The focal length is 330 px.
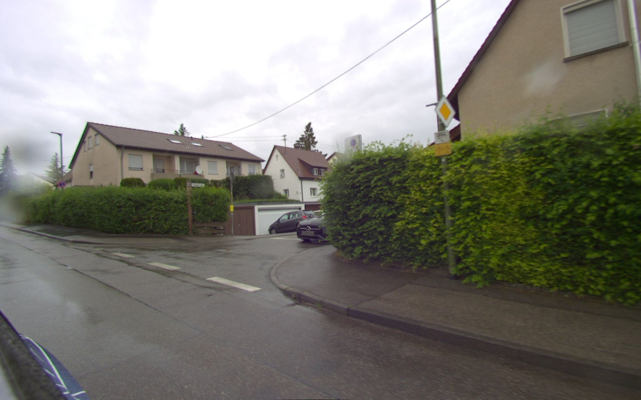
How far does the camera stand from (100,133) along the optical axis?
29.7m

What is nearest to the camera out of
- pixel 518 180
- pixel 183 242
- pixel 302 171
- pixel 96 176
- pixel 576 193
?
pixel 576 193

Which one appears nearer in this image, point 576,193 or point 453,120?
point 576,193

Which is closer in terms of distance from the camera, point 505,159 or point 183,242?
point 505,159

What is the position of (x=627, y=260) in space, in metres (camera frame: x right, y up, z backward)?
(3.95, -0.75, -4.21)

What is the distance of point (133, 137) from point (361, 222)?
31348mm

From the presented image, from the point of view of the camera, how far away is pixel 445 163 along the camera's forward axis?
5798 mm

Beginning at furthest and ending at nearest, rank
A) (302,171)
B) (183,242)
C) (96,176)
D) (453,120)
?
(302,171) → (96,176) → (183,242) → (453,120)

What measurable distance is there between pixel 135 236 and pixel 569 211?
16571mm

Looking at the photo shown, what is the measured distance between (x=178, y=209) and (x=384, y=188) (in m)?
12.4

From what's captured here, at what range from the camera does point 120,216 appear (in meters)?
15.8

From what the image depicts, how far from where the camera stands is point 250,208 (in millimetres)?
23756

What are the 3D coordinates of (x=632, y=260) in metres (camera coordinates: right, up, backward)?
(4.00, -0.76, -4.20)

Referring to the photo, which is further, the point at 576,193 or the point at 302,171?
the point at 302,171

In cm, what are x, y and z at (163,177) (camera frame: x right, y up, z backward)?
(-1361, 182, -2973)

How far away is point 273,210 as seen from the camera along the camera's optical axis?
25.4 m

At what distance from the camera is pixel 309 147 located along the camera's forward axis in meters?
70.7

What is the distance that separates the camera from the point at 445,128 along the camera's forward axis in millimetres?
5789

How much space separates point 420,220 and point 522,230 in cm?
169

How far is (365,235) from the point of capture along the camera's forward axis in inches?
280

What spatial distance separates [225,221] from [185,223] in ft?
6.19

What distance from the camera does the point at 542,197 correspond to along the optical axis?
4.81m

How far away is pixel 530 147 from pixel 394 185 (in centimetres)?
237
